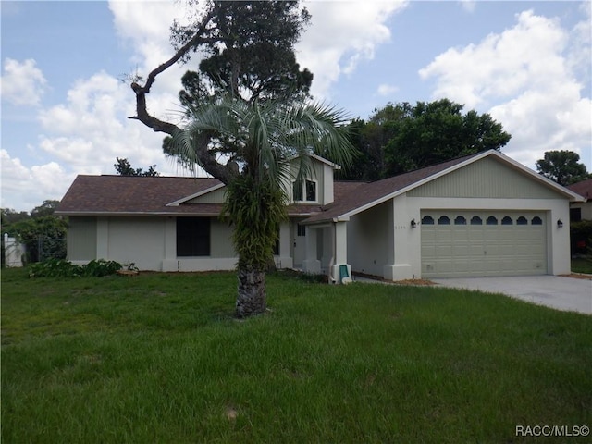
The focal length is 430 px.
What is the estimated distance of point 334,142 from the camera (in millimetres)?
8117

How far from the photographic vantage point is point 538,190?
15406 mm

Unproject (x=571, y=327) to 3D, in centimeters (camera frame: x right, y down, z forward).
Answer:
(450, 173, 708)

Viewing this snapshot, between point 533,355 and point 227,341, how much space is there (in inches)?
161

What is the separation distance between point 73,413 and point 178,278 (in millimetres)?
10690

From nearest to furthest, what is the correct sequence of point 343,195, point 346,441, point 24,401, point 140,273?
point 346,441 < point 24,401 < point 140,273 < point 343,195

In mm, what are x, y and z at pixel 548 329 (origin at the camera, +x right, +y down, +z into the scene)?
(4100, 1746, 7008)

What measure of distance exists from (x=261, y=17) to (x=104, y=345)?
16293 millimetres

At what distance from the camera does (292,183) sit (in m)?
8.92

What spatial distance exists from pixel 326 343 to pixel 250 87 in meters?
18.3

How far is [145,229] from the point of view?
17.7 metres

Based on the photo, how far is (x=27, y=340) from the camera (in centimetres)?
672

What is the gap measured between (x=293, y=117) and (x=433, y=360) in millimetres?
4888

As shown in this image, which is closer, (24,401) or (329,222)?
(24,401)

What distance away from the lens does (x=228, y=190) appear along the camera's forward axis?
27.8 ft

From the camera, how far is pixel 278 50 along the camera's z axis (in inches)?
782

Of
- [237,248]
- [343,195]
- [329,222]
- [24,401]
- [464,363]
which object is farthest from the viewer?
[343,195]

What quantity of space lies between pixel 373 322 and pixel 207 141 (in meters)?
4.99

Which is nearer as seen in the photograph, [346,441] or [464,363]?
[346,441]

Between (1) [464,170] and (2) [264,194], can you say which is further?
(1) [464,170]

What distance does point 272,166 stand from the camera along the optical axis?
806cm

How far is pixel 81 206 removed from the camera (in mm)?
16656

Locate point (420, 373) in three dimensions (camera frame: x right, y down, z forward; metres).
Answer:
(1.42, 1.73, 4.93)
